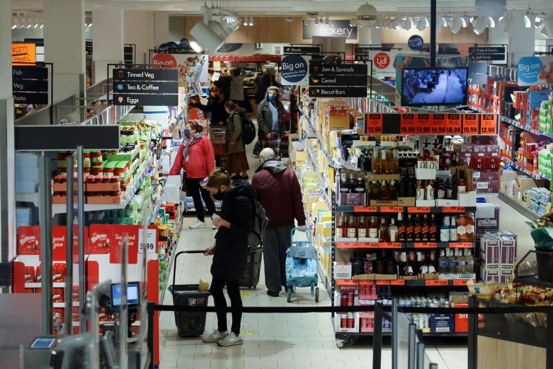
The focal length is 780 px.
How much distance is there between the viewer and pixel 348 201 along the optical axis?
6.86 meters

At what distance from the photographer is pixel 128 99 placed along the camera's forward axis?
32.8 ft

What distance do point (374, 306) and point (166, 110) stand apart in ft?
25.6

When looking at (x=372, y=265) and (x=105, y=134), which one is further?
(x=372, y=265)

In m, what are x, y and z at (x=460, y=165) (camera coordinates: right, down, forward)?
(1.73, -0.18, 7.34)

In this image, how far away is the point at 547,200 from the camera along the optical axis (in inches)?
469

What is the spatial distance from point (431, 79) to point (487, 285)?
3402 millimetres

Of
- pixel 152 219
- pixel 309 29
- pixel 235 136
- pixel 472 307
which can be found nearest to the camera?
pixel 472 307

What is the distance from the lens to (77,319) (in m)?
4.48

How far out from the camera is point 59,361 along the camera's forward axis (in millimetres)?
3363

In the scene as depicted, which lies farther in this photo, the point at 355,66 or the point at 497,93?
the point at 497,93

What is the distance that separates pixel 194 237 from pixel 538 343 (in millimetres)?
6620

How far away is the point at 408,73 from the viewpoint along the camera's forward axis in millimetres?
8359

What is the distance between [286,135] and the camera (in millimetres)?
18406

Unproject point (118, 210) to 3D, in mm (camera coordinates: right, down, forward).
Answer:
(-1458, 237, 7215)

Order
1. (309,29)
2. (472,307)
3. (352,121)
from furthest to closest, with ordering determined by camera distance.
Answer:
(309,29)
(352,121)
(472,307)

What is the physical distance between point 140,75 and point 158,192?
1521mm

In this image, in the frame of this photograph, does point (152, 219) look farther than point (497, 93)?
No

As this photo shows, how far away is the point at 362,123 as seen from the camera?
9.52 meters

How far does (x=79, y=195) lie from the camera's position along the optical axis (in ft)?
13.3

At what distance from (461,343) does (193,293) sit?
2459 millimetres

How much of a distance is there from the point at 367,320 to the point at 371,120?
6.17 ft

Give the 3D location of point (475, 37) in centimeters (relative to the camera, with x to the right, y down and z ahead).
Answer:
(761, -562, 2980)
